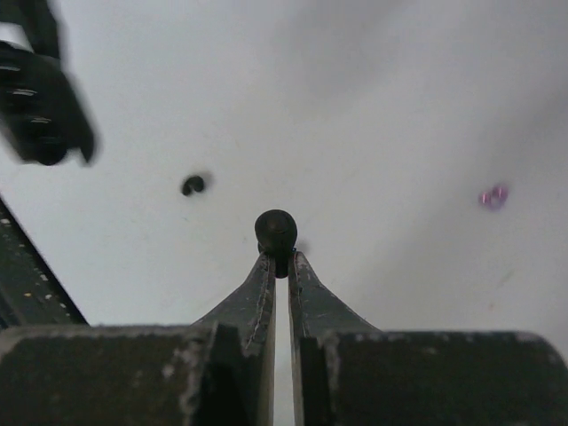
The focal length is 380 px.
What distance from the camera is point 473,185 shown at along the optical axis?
1.436 feet

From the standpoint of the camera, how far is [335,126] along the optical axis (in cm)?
44.1

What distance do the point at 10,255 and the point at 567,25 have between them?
71.1cm

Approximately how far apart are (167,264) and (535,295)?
40.8 centimetres

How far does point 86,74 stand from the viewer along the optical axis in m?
0.439

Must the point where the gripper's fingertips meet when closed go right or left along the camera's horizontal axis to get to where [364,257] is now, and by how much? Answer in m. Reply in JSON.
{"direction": "right", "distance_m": 0.089}

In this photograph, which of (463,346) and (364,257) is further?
(364,257)

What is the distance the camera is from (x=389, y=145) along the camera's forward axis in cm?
44.1

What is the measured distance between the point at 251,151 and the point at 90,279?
0.728 feet

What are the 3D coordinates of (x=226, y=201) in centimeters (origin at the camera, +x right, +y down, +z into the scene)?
(-6.3, -1.2, 42.4)

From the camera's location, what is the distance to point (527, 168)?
444 millimetres

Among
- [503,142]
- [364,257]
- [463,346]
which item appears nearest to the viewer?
[463,346]

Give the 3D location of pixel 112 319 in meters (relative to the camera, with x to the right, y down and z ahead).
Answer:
(-0.181, 0.112, 0.400)

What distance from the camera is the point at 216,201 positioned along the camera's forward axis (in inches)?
16.66

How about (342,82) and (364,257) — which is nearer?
(364,257)

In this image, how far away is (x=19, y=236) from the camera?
1.341 feet

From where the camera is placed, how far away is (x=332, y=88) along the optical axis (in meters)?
0.448

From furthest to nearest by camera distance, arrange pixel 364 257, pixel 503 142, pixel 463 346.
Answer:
pixel 503 142
pixel 364 257
pixel 463 346

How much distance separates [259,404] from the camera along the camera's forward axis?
60 millimetres

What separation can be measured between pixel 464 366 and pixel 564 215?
51.0 centimetres

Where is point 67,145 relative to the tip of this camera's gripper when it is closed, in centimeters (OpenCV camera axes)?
(-11.3, -5.3, 5.0)

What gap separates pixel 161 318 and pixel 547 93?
522 mm

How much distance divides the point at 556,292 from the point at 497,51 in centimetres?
29.4

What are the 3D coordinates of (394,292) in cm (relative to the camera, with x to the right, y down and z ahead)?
(12.1, 8.7, 41.6)

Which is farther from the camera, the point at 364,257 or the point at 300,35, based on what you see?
the point at 300,35

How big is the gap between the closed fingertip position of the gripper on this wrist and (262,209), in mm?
276

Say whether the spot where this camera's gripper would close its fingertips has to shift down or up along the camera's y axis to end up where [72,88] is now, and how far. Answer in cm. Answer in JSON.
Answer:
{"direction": "up", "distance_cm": 7.7}
